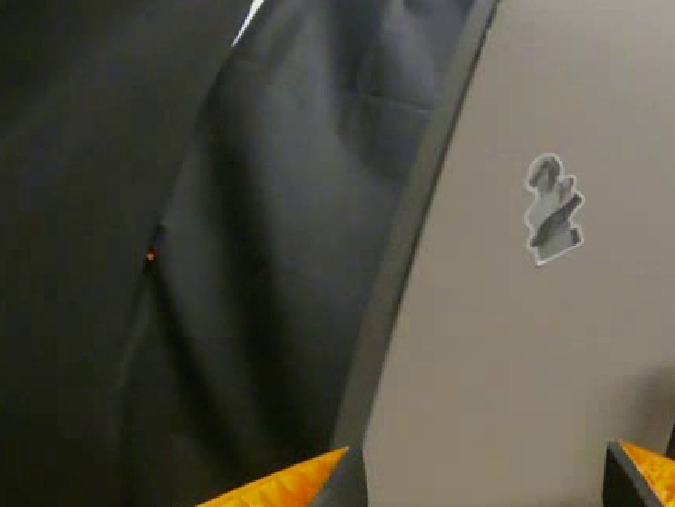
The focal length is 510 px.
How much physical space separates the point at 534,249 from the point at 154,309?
0.764 m

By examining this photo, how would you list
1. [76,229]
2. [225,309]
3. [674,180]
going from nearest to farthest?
[674,180] → [76,229] → [225,309]

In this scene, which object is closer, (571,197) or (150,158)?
(571,197)

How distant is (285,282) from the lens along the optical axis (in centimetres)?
86.9

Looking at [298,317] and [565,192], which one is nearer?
[565,192]

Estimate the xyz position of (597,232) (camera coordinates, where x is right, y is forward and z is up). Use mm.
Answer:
(111, 196, 10)

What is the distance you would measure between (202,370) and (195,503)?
0.306 meters

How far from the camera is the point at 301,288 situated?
2.850 feet

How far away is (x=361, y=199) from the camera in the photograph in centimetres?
89.1

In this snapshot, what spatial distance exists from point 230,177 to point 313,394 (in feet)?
1.466

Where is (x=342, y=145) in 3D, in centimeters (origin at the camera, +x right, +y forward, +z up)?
(0.3, 91.1, 22.2)

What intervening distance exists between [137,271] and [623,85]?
79.4 centimetres

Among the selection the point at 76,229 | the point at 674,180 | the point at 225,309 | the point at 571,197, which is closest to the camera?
the point at 674,180

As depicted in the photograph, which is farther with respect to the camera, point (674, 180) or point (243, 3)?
point (243, 3)

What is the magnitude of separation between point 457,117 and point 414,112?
0.635 meters

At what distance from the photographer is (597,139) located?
0.685 feet

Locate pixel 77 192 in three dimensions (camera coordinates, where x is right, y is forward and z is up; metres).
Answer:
(-0.399, 0.680, 0.091)

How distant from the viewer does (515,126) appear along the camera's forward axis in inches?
10.37

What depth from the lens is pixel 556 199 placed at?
222 millimetres

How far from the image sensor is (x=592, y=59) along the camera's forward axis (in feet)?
0.738

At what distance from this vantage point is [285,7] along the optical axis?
3.104 feet

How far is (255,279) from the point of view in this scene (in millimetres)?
869

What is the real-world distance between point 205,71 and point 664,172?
84.8 centimetres
